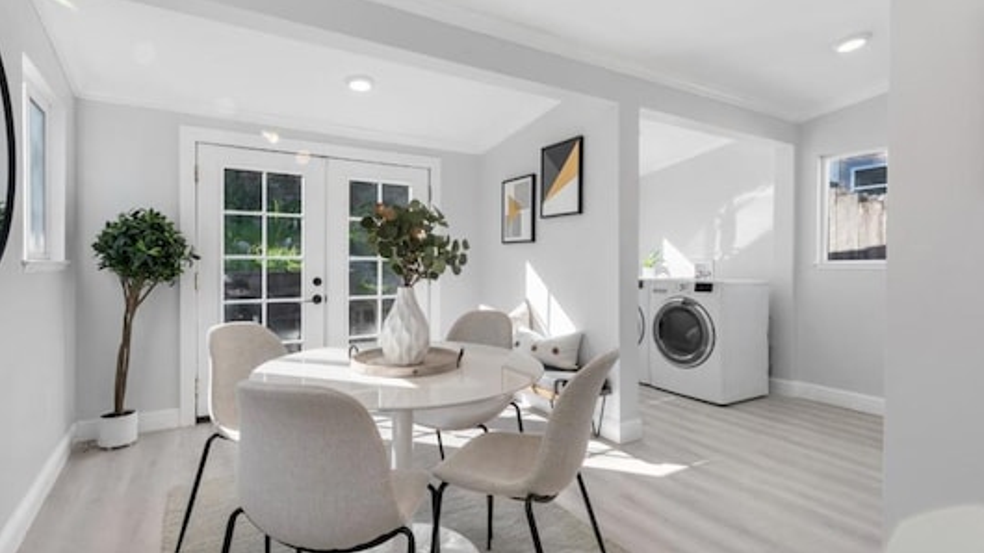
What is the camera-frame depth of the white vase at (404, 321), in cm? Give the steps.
Edge pixels: (412, 286), (395, 365)
Real size across the view ≈ 28.7 cm
Size in the image = √((412 - 395)² + (365 - 286)²) = 81 px
Focal length ≈ 510 px
Depth = focal length × real size / size in the image = 510 × 28.7 / 81 = 180.7 cm
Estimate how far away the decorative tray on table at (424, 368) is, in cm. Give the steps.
Edge pixels: (350, 362), (461, 361)
Real size across the view ≈ 39.1 cm
Size in the image = √((461 - 350)² + (362 - 361)²) = 111 px
Depth = focal length × real size / size in the image = 510 × 39.1 / 111 = 179.6 cm
